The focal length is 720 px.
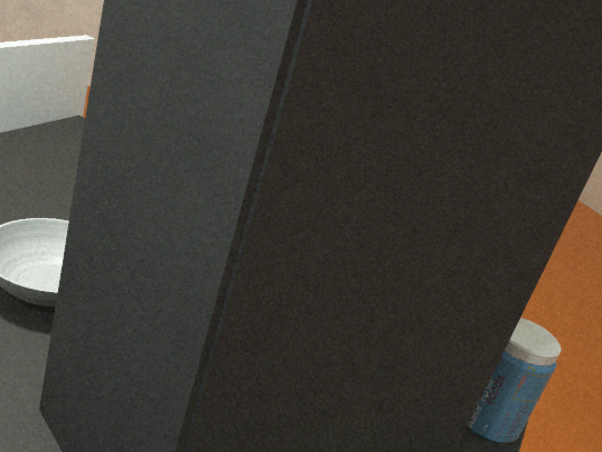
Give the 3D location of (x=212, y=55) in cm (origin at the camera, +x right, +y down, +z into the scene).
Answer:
(-4.9, -9.5, 39.4)

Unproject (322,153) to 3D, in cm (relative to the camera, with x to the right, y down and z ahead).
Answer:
(1.2, -4.0, 39.7)

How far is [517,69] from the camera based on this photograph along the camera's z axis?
1.551ft

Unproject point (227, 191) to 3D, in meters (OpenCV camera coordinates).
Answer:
(-0.040, -0.019, 0.392)

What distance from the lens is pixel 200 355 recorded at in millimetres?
426

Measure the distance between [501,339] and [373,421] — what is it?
15.8 centimetres

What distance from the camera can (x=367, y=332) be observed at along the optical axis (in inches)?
20.59

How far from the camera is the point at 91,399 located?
0.55 m

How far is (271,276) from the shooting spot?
424mm

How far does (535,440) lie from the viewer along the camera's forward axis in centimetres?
210.0

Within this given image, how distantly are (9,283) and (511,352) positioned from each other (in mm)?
519

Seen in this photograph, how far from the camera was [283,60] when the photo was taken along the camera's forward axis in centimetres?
35.1

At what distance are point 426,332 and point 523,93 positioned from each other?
0.663 feet

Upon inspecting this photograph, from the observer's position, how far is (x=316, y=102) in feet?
1.23

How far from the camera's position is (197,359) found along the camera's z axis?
0.43 m
